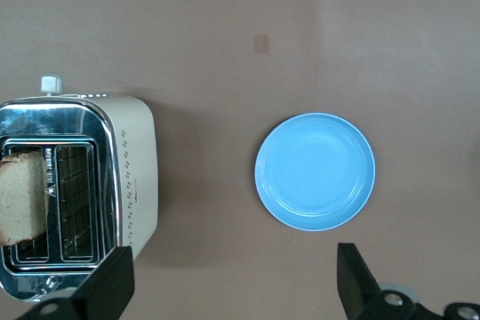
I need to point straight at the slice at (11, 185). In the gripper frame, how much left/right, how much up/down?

left: 26.1 cm and down: 2.5 cm

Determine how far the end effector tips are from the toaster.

29.1 cm

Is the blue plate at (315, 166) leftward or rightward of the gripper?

right

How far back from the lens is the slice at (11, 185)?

37.2 cm

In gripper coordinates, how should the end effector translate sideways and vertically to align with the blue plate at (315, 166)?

right: 10.2 cm and down: 4.9 cm

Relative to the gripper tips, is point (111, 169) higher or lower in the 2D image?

higher

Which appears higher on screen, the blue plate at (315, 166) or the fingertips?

the blue plate at (315, 166)

